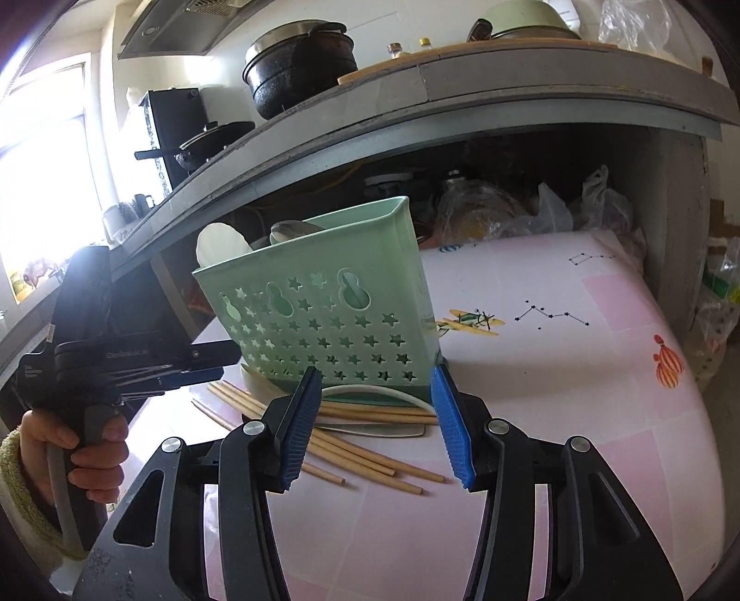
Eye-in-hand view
Q1. Which object, the spot at pixel column 203, row 95 or the spot at pixel column 318, row 272, has more distance to the camera?
A1. spot at pixel column 203, row 95

Q2. Estimate depth: the spot at pixel column 469, row 463. (Unit: inches)
A2. 2.6

Q3. The spot at pixel column 342, row 113 — depth, in inches?
A3. 13.1

Q4. How far does the spot at pixel column 456, row 261 lie from the point of view of this shot, in inches?
A4. 15.5

Q5. Which is more close to camera, the spot at pixel column 257, row 182 or the spot at pixel column 404, row 61?
A5. spot at pixel column 404, row 61

